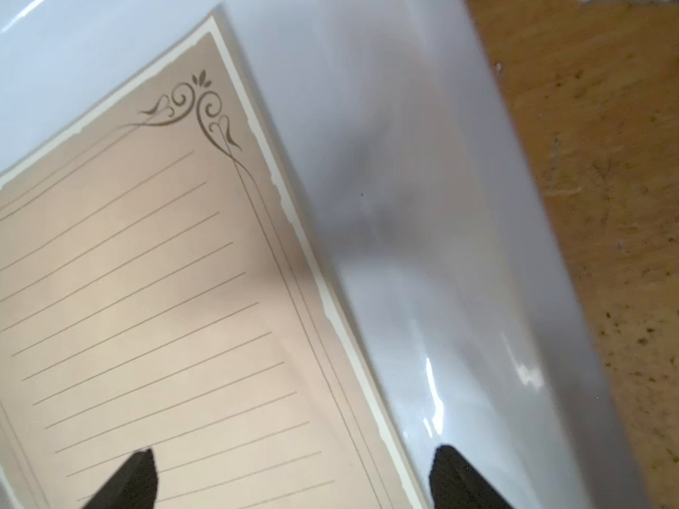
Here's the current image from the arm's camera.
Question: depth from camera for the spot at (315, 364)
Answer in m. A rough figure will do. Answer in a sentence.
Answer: Its depth is about 0.14m.

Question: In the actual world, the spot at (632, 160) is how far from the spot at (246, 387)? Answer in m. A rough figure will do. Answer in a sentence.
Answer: The distance is about 0.15m.

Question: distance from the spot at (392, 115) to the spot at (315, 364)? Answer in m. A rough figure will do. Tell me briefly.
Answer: Just about 0.09m.

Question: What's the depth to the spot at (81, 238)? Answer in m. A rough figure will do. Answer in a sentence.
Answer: The camera is 0.14m from the spot at (81, 238).

